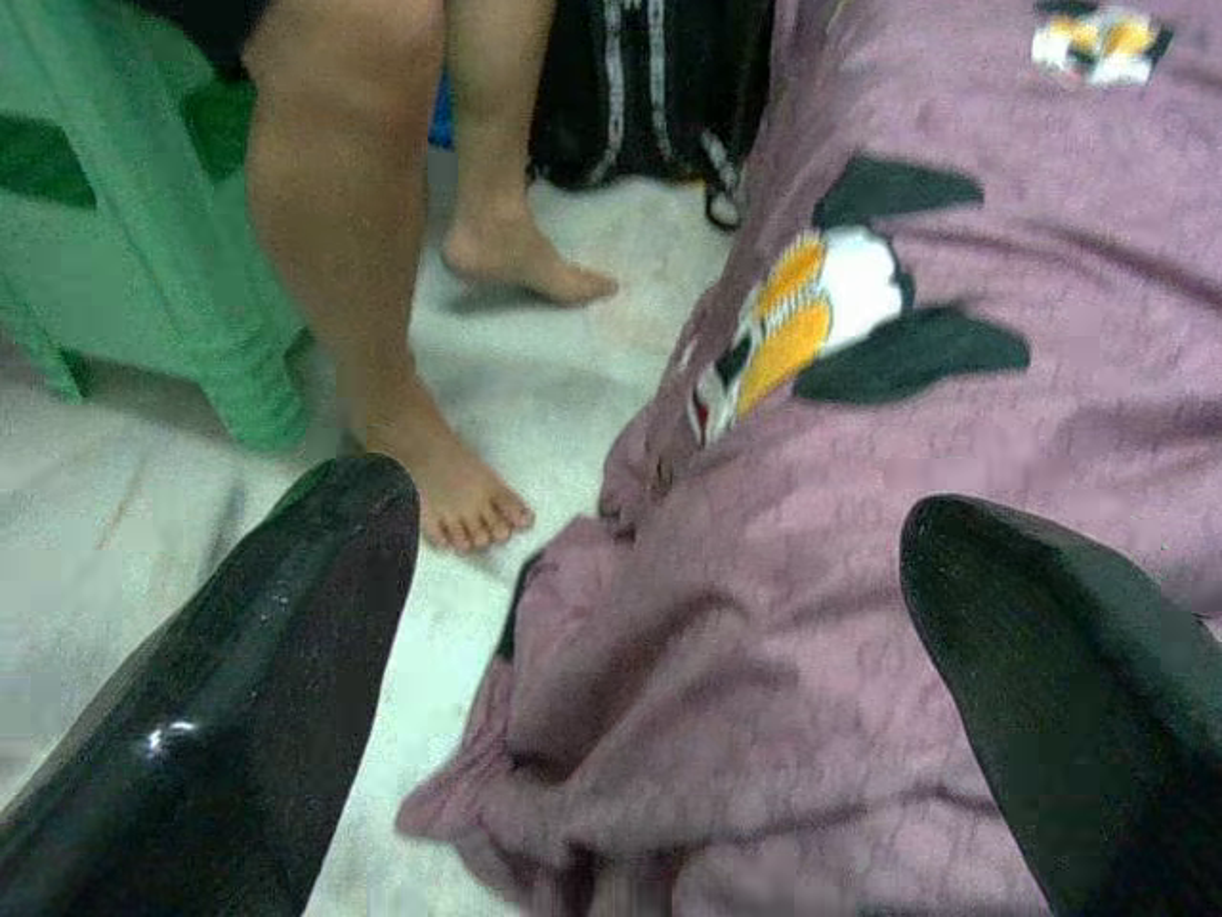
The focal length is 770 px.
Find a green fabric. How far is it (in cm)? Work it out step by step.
Location: (930, 344)
Opposite edges: (794, 383), (1005, 330)
Size in pixels = √((1005 - 794)² + (383 - 330)²) = 218 px
True size ≈ 9.7 cm
Depth = focal length · true size / size in pixels = 770 · 9.7 / 218 = 34.3 cm
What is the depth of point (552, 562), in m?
0.69
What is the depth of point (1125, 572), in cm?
7.2
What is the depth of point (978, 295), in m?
0.37
